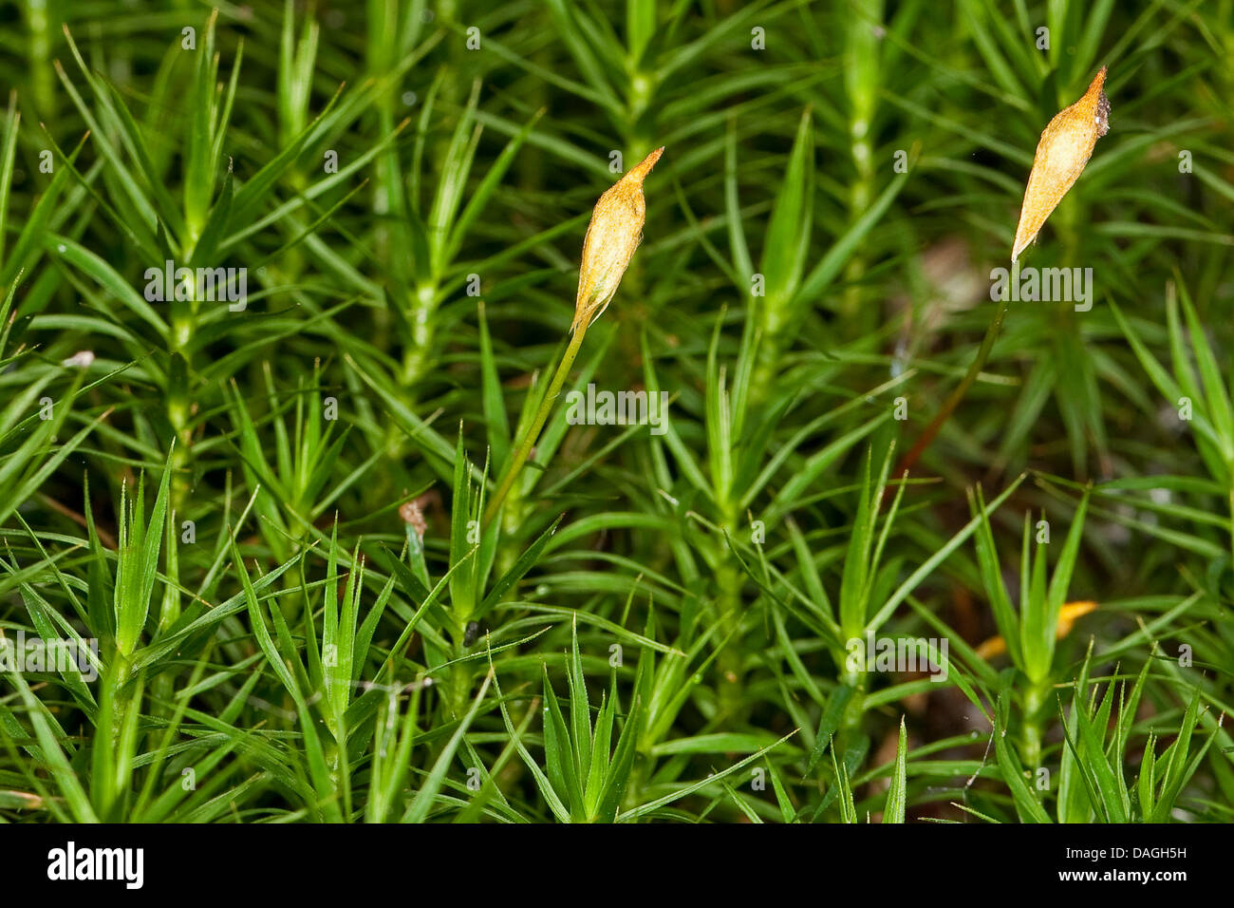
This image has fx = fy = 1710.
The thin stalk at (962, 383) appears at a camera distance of 2.9 inches.
